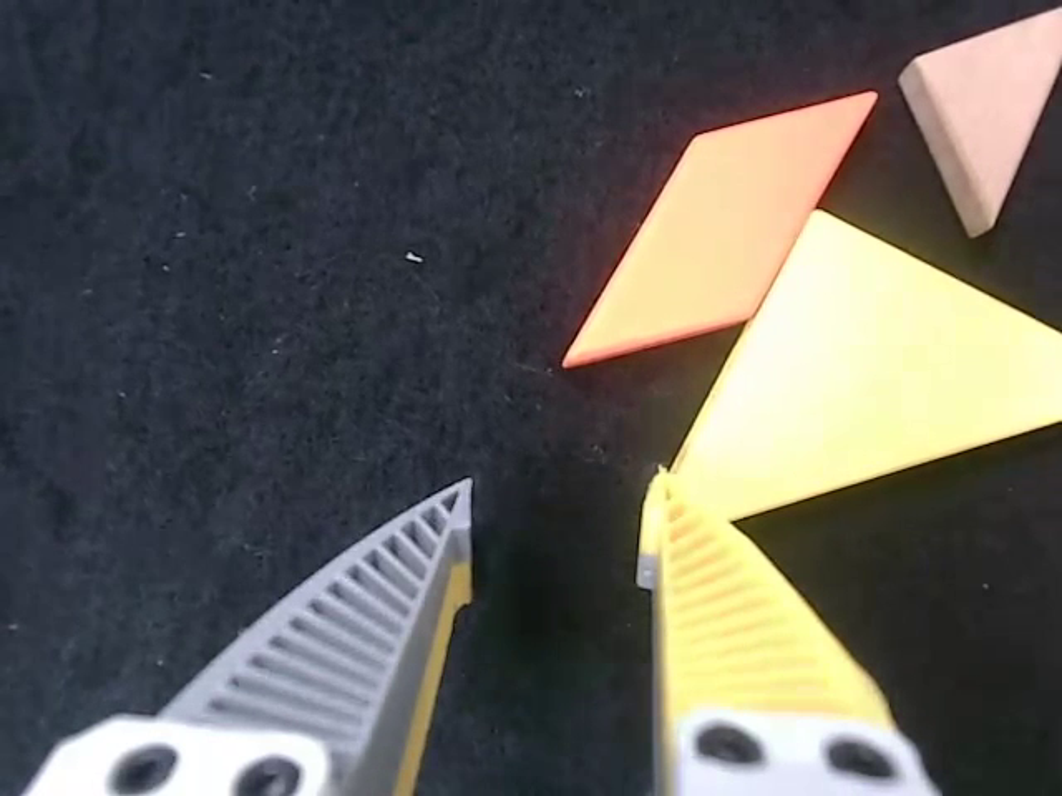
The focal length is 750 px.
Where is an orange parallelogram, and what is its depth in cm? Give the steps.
Location: (722, 224)
Edges: (660, 195), (780, 265)
Span in the image = √((780 - 660)² + (265 - 195)²) = 139 px
Physical span ≈ 2.6 cm
Distance from the camera = focal length · physical span / span in the image = 750 · 2.6 / 139 = 14.0 cm
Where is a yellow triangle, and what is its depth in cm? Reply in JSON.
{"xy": [880, 382], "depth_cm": 13.4}
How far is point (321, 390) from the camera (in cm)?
14.2
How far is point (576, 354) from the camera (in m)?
0.140
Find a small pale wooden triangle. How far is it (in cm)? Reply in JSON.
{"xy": [988, 108], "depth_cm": 14.2}
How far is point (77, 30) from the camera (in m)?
0.150
